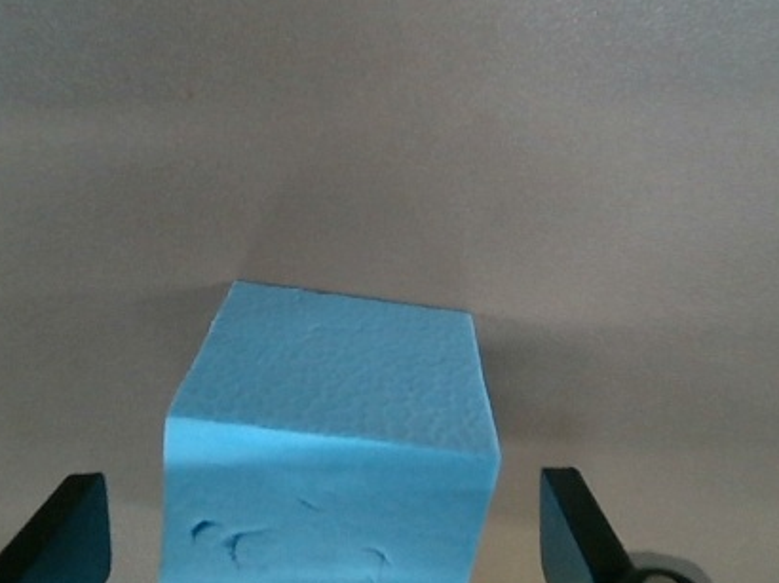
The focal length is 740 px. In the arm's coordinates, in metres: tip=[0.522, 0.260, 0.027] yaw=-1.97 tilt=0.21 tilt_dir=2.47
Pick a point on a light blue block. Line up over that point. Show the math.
Light blue block: at (333, 449)
Spot straight below the gripper: (324, 483)
Gap right in the image ≈ 0.005 m
Gap up in the image ≈ 0.028 m
Image right, in the arm's axes = (cos(yaw), sin(yaw)) = (cos(-1.97), sin(-1.97)) = (-0.389, -0.921)
Image up, in the arm's axes = (-sin(yaw), cos(yaw)) = (0.921, -0.389)
Move = gap right × image right + gap up × image up = 0.005 × (-0.389, -0.921) + 0.028 × (0.921, -0.389) = (0.024, -0.015) m
Goal = tip + move = (0.522, 0.260) + (0.024, -0.015) = (0.546, 0.245) m
Distance to move = √(0.024² + (-0.015)²) = 0.028 m
Lined up before moving (within 0.02 m)? 0.028 ≥ 0.02, so no
